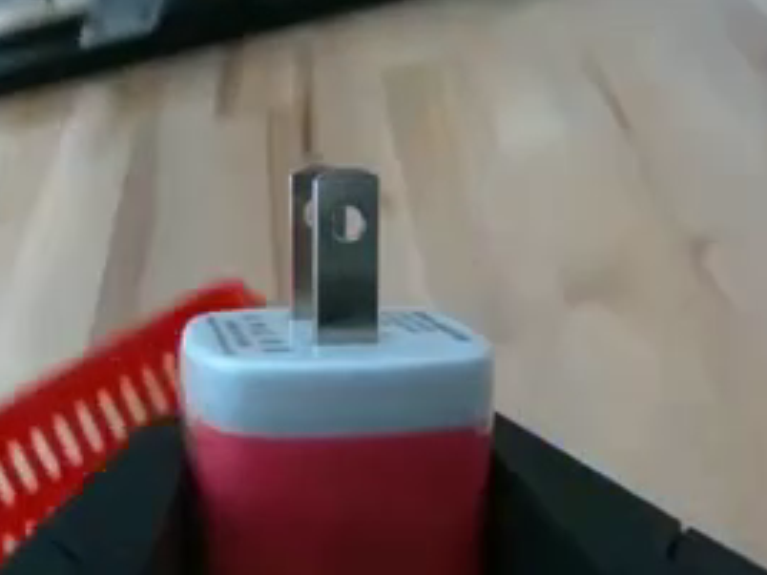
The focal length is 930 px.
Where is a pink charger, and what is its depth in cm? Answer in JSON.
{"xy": [336, 387], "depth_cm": 8.1}
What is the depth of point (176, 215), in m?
0.412
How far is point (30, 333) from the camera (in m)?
0.369
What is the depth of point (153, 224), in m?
0.411
